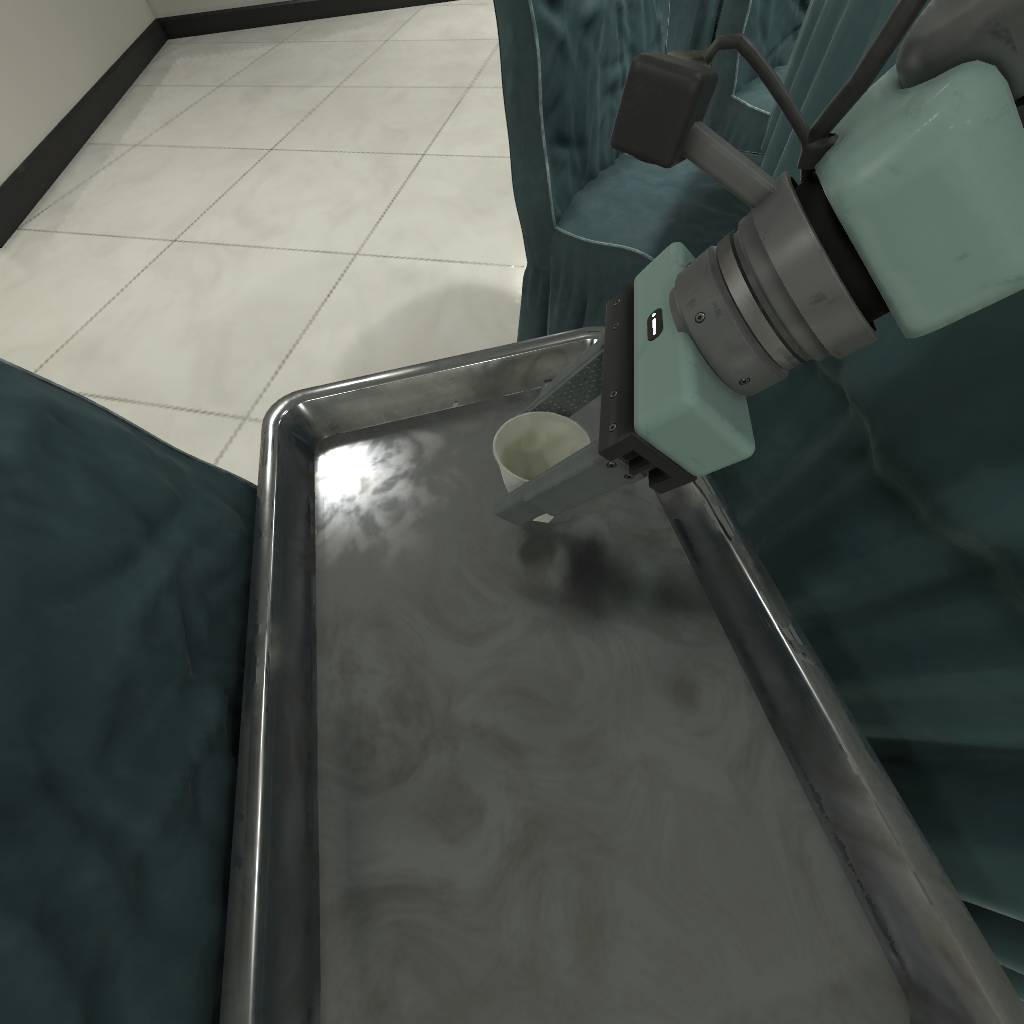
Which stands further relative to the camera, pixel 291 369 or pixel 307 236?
pixel 307 236

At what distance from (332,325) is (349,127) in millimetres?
1565

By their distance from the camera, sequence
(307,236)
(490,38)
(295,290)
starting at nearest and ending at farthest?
(295,290)
(307,236)
(490,38)

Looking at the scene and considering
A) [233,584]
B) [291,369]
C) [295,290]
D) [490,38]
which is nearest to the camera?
[233,584]

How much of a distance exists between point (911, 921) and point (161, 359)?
182.4 centimetres

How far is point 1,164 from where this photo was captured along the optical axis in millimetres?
1681

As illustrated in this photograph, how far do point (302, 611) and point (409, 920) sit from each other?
229 mm

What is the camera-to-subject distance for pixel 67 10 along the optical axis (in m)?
2.135

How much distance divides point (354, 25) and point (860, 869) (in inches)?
188.05

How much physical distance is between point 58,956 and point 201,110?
3582mm

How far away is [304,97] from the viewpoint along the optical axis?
7.292 ft

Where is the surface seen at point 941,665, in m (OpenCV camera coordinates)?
(0.391, 0.140, 0.354)

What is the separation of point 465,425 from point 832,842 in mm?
451

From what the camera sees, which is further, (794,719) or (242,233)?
(242,233)

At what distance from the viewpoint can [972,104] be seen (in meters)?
0.092

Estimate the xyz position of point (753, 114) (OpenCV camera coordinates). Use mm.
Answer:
(528, -870, 851)

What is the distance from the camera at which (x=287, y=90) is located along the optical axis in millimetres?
2290

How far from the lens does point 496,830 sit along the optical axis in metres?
0.271

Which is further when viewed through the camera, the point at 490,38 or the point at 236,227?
the point at 490,38

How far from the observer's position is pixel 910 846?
22.1 cm

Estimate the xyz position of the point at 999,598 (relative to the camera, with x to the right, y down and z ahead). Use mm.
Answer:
(376, 67, 300)

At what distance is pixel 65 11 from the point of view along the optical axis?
6.960 ft

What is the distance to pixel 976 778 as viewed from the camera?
373 mm
